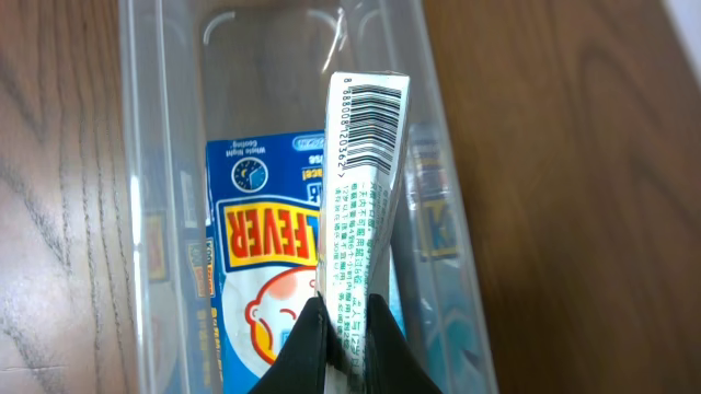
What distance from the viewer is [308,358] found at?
6.3 cm

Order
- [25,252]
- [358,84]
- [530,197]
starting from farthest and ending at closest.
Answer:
1. [530,197]
2. [25,252]
3. [358,84]

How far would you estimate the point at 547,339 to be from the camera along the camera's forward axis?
0.831 feet

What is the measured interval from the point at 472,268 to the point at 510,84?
0.151 meters

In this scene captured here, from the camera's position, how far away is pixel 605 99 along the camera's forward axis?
0.297m

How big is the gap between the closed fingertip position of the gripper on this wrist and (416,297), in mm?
161

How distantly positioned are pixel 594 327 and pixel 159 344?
0.987 feet

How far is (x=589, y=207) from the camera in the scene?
27.8 cm

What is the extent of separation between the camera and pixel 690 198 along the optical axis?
0.294m

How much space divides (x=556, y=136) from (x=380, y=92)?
0.838 feet

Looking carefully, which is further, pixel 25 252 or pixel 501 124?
pixel 501 124

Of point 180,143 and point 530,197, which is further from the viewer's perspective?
point 530,197

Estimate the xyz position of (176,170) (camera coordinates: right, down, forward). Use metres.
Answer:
(-0.112, -0.017, 0.233)

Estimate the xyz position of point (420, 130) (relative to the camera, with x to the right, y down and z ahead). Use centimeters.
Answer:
(5.4, -4.8, 26.5)

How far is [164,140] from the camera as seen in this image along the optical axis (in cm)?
23.5

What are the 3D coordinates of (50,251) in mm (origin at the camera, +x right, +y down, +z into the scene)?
(-179, 34, 213)

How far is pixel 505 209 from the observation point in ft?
0.870

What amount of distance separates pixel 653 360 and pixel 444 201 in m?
0.199

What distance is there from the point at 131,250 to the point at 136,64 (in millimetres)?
126

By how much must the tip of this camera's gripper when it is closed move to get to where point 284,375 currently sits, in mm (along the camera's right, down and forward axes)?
(-10, -6, -37)

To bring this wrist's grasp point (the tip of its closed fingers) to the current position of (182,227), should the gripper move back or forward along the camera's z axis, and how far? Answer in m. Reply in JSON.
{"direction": "forward", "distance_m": 0.132}

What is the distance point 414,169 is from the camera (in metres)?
0.259

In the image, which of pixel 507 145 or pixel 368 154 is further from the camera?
pixel 507 145

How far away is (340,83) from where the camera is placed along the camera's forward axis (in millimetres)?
85

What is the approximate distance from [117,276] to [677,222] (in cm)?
41.8

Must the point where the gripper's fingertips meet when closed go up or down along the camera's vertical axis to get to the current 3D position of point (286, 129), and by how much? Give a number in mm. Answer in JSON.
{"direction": "up", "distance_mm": 81}

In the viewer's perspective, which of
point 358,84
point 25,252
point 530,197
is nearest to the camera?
point 358,84
